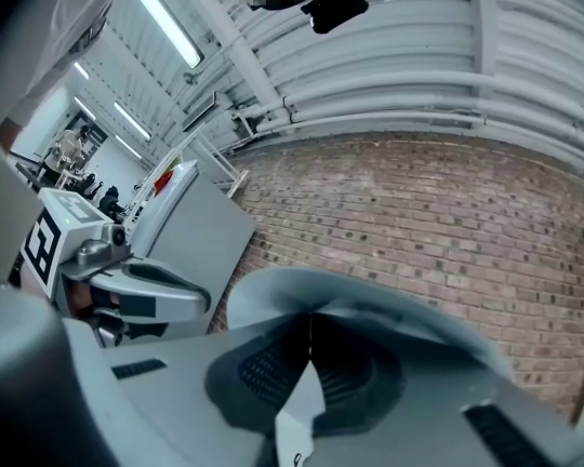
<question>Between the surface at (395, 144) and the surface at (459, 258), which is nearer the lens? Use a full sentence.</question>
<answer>Of the surface at (459, 258) and the surface at (395, 144), nearest the camera position is the surface at (459, 258).</answer>
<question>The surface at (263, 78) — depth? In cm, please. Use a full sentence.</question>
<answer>Measured from the camera, the surface at (263, 78) is 134.4 cm away.</answer>
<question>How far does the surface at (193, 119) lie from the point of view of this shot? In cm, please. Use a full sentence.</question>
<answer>Relative to the camera, the surface at (193, 119) sits at a depth of 197.9 cm.</answer>
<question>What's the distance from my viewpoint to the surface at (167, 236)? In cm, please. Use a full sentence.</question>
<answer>The camera sees the surface at (167, 236) at a depth of 65.5 cm.</answer>
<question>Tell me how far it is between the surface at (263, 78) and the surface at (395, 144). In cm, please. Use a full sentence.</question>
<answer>The surface at (263, 78) and the surface at (395, 144) sit about 152.7 cm from each other.</answer>
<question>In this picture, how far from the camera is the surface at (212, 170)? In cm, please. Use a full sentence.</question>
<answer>From the viewpoint of this photo, the surface at (212, 170) is 149.7 cm away.</answer>
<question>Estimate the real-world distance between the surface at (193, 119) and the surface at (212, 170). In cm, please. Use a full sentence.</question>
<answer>The surface at (193, 119) and the surface at (212, 170) are 137.1 cm apart.</answer>
